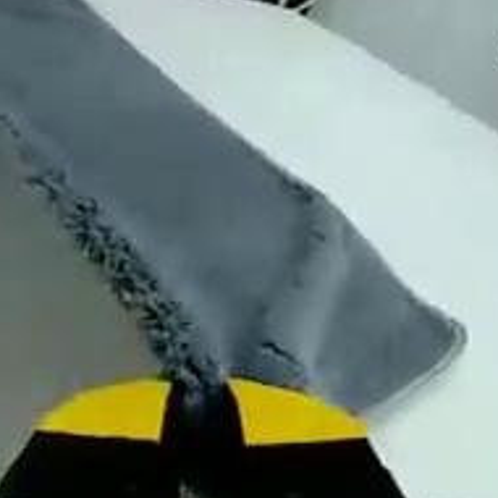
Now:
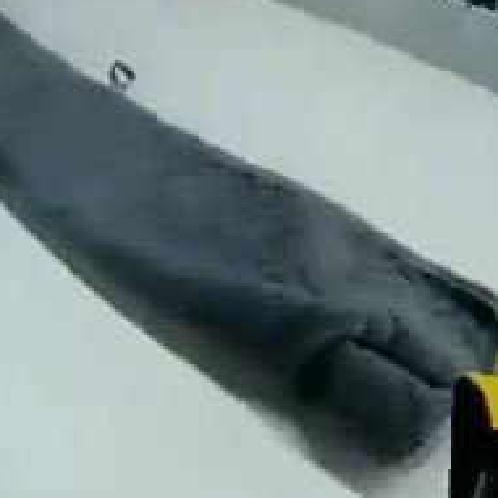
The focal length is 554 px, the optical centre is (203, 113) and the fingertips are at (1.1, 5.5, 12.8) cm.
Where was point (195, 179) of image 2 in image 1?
[233, 175]
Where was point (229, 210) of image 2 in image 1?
[248, 205]
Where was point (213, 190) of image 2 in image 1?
[243, 186]
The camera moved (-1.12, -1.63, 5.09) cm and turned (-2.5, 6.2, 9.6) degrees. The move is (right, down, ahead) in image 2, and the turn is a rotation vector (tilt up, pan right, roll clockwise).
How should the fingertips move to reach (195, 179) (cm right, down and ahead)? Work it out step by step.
Same point in image 1: (233, 175)
Lens distortion: small
With the camera's turn undone = (233, 175) rotated by (2.5, -6.2, -9.6) degrees = (181, 150)
Disparity in y = 150 - 179 = -29 px
Pixels from centre = 150 - 113 = 37 px
Depth = (focal length * move down - pixels from centre * move ahead) / disparity = (554 * (-1.63) - 37 * 5.09) / (-29) = (-903.02 - 188.33) / (-29) = -1091.35 / (-29) = 37.6 cm
Right of the camera = (x - centre x) * depth / focal length = (195 - 203) * 37.6 / 554 = -0.5 cm
Down from the camera = (y - centre y) * depth / focal length = (179 - 113) * 37.6 / 554 = 4.5 cm
Offset = (right, down, depth) - fingertips = (-0.5, 4.5, 37.6) - (1.1, 5.5, 12.8) = (-1.6, -1.0, 24.8) cm
Between the fingers? no
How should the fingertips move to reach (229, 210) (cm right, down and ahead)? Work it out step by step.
Same point in image 1: (248, 205)
Lens distortion: small
With the camera's turn undone = (248, 205) rotated by (2.5, -6.2, -9.6) degrees = (201, 176)
Disparity in y = 176 - 210 = -34 px
Pixels from centre = 176 - 113 = 63 px
Depth = (focal length * move down - pixels from centre * move ahead) / disparity = (554 * (-1.63) - 63 * 5.09) / (-34) = (-903.02 - 320.67) / (-34) = -1223.69 / (-34) = 36.0 cm
Right of the camera = (x - centre x) * depth / focal length = (229 - 203) * 36.0 / 554 = 1.7 cm
Down from the camera = (y - centre y) * depth / focal length = (210 - 113) * 36.0 / 554 = 6.3 cm
Offset = (right, down, depth) - fingertips = (1.7, 6.3, 36.0) - (1.1, 5.5, 12.8) = (0.6, 0.8, 23.2) cm
Between the fingers? no
